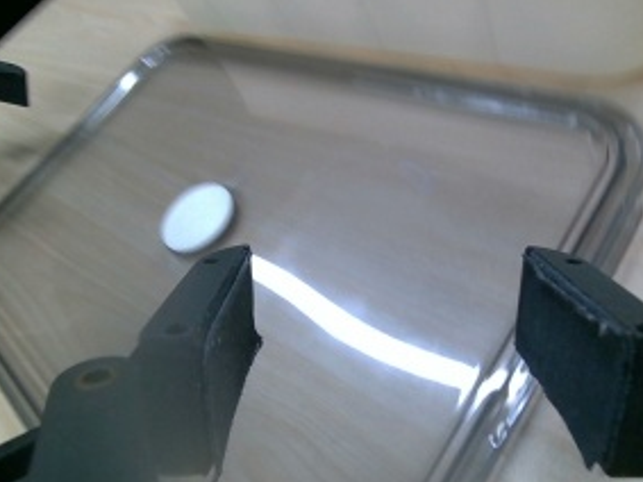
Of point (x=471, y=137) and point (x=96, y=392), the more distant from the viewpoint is point (x=471, y=137).
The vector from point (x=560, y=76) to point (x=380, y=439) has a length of 5.7 in.
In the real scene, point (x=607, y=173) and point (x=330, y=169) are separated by 4.1 in, point to point.
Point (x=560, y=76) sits 7.1 in from the camera.
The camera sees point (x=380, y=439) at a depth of 5.5 in.
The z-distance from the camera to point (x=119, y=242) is 9.7 in.
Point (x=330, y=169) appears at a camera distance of 8.3 in.
